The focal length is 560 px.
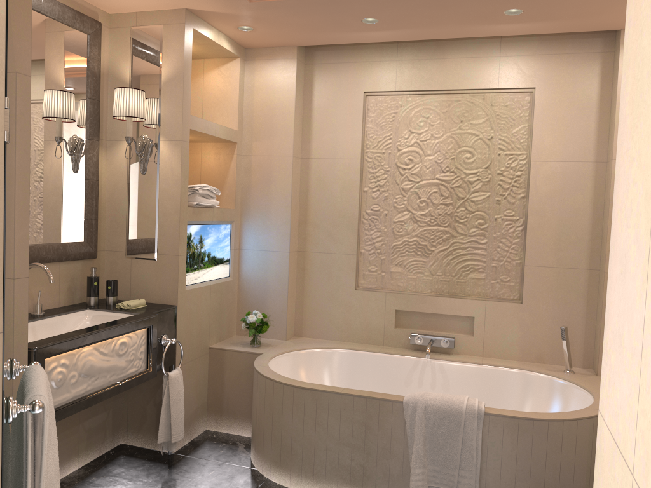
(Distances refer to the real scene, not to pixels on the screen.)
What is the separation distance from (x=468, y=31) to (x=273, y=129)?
1.37m

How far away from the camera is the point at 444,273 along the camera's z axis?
12.0ft

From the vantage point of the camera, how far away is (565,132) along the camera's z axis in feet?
11.1

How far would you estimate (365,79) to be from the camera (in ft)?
12.2

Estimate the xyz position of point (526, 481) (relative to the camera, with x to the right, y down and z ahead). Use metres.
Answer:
(0.90, 1.07, 2.53)

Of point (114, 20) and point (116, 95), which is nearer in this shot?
point (116, 95)

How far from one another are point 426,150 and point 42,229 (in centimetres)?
230

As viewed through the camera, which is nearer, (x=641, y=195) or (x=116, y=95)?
(x=641, y=195)

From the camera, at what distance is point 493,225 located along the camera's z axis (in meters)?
3.55

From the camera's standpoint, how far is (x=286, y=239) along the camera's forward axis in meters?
3.78

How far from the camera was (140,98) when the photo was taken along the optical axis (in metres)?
3.01

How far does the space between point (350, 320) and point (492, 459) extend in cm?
147

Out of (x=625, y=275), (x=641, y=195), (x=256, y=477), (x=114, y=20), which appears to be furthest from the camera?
(x=114, y=20)

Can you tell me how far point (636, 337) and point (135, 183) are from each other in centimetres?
303

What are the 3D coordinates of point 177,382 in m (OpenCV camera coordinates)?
(-0.80, 0.75, 3.04)

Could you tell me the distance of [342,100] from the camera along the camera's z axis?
3780 millimetres

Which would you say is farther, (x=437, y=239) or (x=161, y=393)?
(x=437, y=239)

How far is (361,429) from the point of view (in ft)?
8.96

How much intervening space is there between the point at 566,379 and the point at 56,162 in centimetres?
298

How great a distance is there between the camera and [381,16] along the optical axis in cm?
309

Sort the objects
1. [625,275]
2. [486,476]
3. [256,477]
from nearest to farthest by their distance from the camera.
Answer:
1. [625,275]
2. [486,476]
3. [256,477]

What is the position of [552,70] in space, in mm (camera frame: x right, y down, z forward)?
(1362, -1045, 3389)

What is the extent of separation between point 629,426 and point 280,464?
2.57 metres
